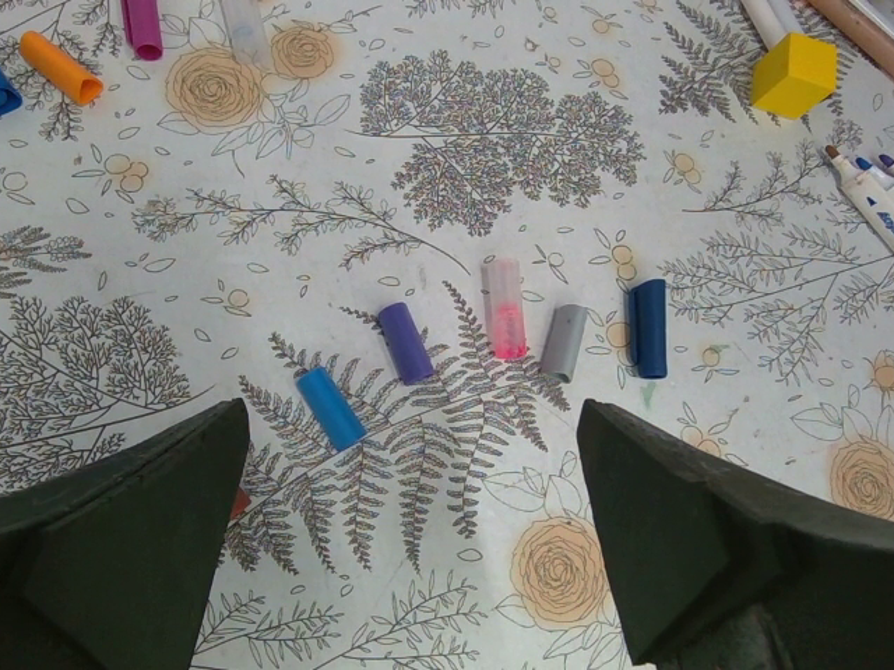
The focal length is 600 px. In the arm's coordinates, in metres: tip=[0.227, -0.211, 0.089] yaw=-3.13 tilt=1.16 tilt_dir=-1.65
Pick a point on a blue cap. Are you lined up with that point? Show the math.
Blue cap: at (342, 426)
Where the gripper would land if lowered straight down: (370, 448)
Gap right in the picture ≈ -0.011 m
Gap up in the picture ≈ 0.007 m
Picture right, in the arm's axes = (cos(yaw), sin(yaw)) = (cos(-3.13), sin(-3.13)) = (-1.000, -0.012)
Picture up, in the arm's axes = (-sin(yaw), cos(yaw)) = (0.012, -1.000)
Move = gap right × picture right + gap up × picture up = -0.011 × (-1.000, -0.012) + 0.007 × (0.012, -1.000) = (0.011, -0.007) m
Goal = tip + move = (0.227, -0.211) + (0.011, -0.007) = (0.238, -0.218) m
Distance to move = √(0.011² + (-0.007)²) = 0.013 m
Lined up (within 0.02 m)? 0.013 < 0.02, so yes
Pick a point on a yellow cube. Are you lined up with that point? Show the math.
Yellow cube: at (795, 73)
Where the gripper would land if lowered straight down: (370, 448)
Gap right in the picture ≈ 0.189 m
Gap up in the picture ≈ 0.173 m
Picture right, in the arm's axes = (cos(yaw), sin(yaw)) = (cos(-3.13), sin(-3.13)) = (-1.000, -0.012)
Picture up, in the arm's axes = (-sin(yaw), cos(yaw)) = (0.012, -1.000)
Move = gap right × picture right + gap up × picture up = 0.189 × (-1.000, -0.012) + 0.173 × (0.012, -1.000) = (-0.187, -0.175) m
Goal = tip + move = (0.227, -0.211) + (-0.187, -0.175) = (0.040, -0.386) m
Distance to move = √((-0.187)² + (-0.175)²) = 0.256 m
Lined up (within 0.02 m)? 0.256 ≥ 0.02, so no
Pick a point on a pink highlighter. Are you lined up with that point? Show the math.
Pink highlighter: at (507, 327)
Where the gripper would land if lowered straight down: (370, 448)
Gap right in the picture ≈ 0.052 m
Gap up in the picture ≈ 0.047 m
Picture right, in the arm's axes = (cos(yaw), sin(yaw)) = (cos(-3.13), sin(-3.13)) = (-1.000, -0.012)
Picture up, in the arm's axes = (-sin(yaw), cos(yaw)) = (0.012, -1.000)
Move = gap right × picture right + gap up × picture up = 0.052 × (-1.000, -0.012) + 0.047 × (0.012, -1.000) = (-0.051, -0.048) m
Goal = tip + move = (0.227, -0.211) + (-0.051, -0.048) = (0.176, -0.259) m
Distance to move = √((-0.051)² + (-0.048)²) = 0.070 m
Lined up (within 0.02 m)? 0.070 ≥ 0.02, so no
